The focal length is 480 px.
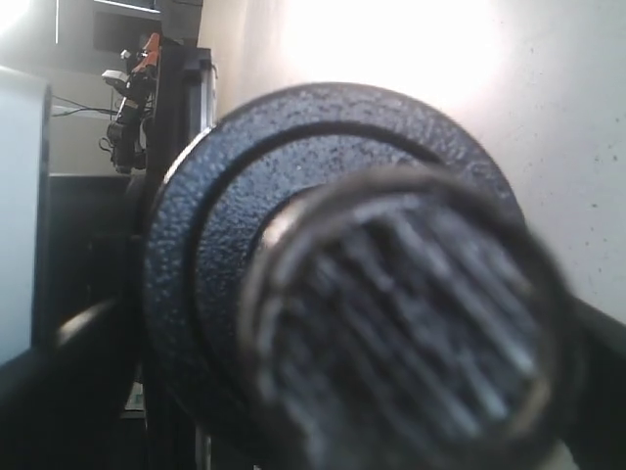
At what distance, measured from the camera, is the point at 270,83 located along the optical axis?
63.1cm

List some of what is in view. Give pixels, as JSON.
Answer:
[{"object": "black plate", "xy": [226, 206]}]

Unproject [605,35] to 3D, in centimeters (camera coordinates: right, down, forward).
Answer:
(9.8, -6.0, 16.2)

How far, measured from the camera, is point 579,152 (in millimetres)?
165

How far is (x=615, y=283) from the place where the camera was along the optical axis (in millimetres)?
146

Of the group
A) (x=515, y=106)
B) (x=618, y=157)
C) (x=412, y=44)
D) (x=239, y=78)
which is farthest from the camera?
(x=239, y=78)

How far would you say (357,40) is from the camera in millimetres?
366

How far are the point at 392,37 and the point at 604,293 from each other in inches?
8.51

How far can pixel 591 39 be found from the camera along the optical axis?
0.168 metres

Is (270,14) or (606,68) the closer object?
(606,68)

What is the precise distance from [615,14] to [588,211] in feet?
0.214

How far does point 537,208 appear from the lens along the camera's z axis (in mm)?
179

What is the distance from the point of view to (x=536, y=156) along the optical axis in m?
0.184

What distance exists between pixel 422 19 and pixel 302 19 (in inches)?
10.93

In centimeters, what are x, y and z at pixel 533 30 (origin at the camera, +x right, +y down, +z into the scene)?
(8.9, -7.3, 19.5)

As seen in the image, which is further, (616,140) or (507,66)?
(507,66)

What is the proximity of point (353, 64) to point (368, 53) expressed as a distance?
0.024 metres

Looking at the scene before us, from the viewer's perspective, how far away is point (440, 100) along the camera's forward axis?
25.0cm
